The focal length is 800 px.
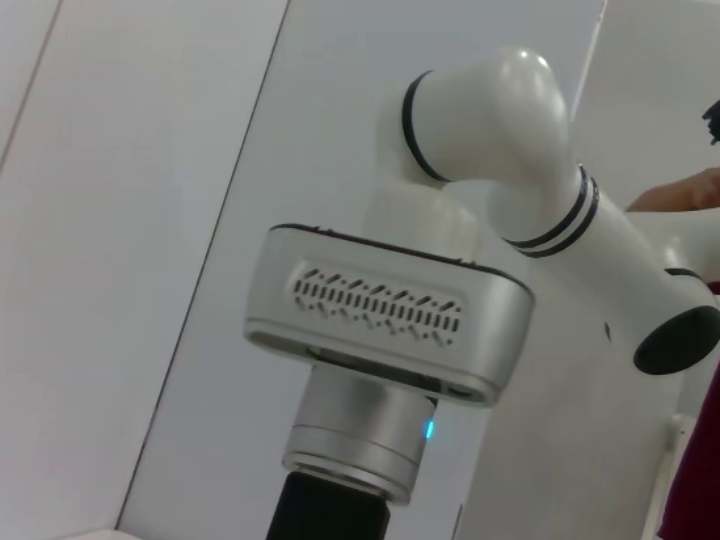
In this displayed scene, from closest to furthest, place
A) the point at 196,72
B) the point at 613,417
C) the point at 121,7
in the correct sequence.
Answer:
the point at 121,7 < the point at 196,72 < the point at 613,417

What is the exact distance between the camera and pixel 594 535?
1842 millimetres

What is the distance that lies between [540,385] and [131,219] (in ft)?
4.283

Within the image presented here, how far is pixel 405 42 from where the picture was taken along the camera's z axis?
1025mm

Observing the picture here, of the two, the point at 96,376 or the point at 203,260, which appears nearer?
the point at 96,376

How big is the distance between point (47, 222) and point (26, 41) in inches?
6.26

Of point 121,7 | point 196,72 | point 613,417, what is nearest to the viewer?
point 121,7

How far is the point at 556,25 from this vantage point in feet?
3.309

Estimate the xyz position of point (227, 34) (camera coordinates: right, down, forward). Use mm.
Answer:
(-153, -272, 926)

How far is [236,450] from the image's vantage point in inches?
38.38

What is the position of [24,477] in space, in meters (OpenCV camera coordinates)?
(-0.324, 0.201, 0.777)

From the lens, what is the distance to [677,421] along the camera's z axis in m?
1.864

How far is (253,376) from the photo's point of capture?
986 millimetres

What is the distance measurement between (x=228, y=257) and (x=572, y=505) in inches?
47.61

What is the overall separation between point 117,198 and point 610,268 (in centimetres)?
50.1

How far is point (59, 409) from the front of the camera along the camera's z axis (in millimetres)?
802

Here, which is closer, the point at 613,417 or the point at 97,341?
the point at 97,341

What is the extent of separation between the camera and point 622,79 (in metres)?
2.018

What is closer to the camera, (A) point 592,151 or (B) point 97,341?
(B) point 97,341

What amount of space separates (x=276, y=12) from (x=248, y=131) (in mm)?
155

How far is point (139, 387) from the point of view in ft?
3.087

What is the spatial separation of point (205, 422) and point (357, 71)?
48.3cm

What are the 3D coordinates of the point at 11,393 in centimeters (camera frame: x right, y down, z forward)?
(-31.5, 11.2, 72.7)
